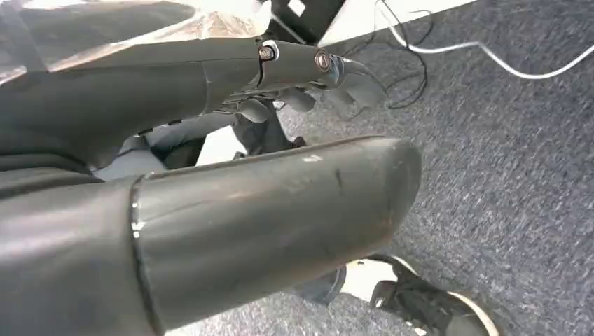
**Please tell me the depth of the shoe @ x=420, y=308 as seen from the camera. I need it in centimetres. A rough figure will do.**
51 cm

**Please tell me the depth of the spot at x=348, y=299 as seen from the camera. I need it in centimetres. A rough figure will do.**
71 cm

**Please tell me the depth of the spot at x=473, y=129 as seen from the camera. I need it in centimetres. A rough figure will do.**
66 cm

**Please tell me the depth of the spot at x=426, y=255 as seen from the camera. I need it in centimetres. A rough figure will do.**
62 cm

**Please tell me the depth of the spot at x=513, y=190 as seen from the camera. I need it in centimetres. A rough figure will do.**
55 cm

